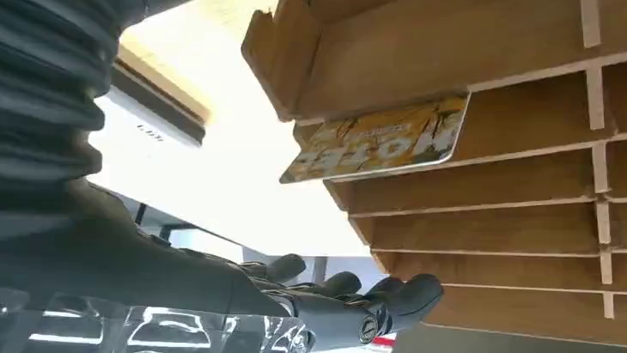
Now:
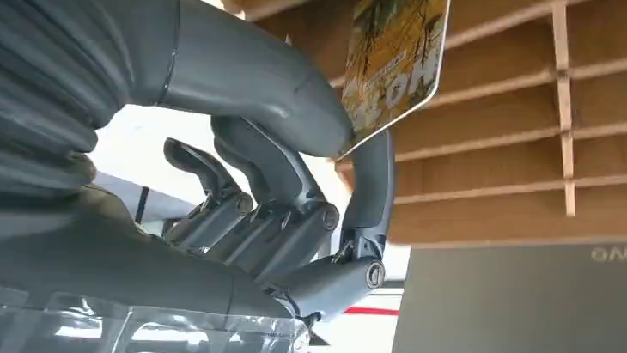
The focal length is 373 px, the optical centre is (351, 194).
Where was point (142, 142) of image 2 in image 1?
[148, 166]
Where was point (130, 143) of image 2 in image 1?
[136, 166]
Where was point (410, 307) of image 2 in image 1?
out of view
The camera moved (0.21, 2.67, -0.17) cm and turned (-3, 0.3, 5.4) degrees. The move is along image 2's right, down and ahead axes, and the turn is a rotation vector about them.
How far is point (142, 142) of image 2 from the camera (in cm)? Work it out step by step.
Same point in image 1: (148, 166)
Lens distortion: small
Without the rotation = (148, 166) rotated by (3, -0.3, -5.4) degrees = (142, 166)
Shift in y = 166 - 142 = 24 px
Pixels from centre = 166 - 194 = -28 px
Depth = (focal length * move down - pixels from centre * move ahead) / shift = (373 * 2.67 - (-28) * (-0.17)) / 24 = (995.91 - 4.76) / 24 = 991.15 / 24 = 41.3 cm
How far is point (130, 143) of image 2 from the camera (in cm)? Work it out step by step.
Same point in image 1: (136, 166)
Lens distortion: small
Without the rotation = (136, 166) rotated by (3, -0.3, -5.4) degrees = (130, 167)
Shift in y = 167 - 143 = 24 px
Pixels from centre = 167 - 194 = -27 px
Depth = (focal length * move down - pixels from centre * move ahead) / shift = (373 * 2.67 - (-27) * (-0.17)) / 24 = (995.91 - 4.59) / 24 = 991.32 / 24 = 41.3 cm
